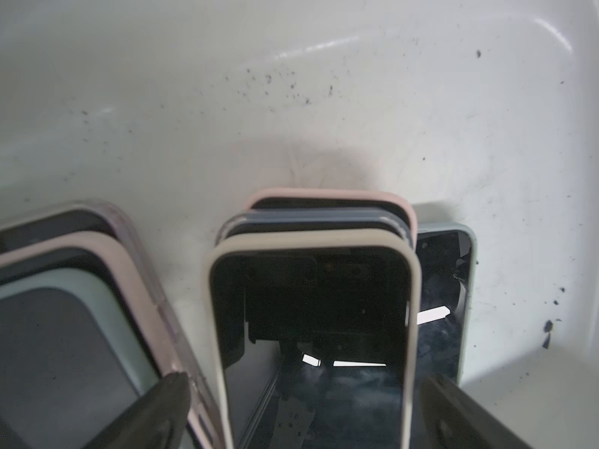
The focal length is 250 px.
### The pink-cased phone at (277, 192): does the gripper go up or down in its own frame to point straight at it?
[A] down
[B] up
B

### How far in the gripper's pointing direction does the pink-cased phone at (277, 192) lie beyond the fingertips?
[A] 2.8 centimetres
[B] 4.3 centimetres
B

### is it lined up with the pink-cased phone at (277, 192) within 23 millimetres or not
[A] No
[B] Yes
A

